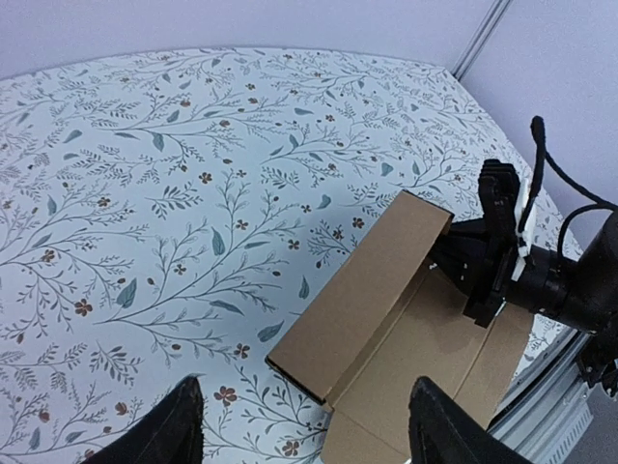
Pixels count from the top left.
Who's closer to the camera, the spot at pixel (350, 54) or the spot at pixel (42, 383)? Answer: The spot at pixel (42, 383)
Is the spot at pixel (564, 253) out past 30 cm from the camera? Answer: Yes
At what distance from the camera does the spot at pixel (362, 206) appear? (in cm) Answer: 43 cm
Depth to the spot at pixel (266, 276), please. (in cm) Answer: 34 cm
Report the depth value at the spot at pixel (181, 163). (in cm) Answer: 39 cm
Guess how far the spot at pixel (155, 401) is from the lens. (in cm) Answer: 25 cm
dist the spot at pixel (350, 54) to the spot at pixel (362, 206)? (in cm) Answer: 44 cm
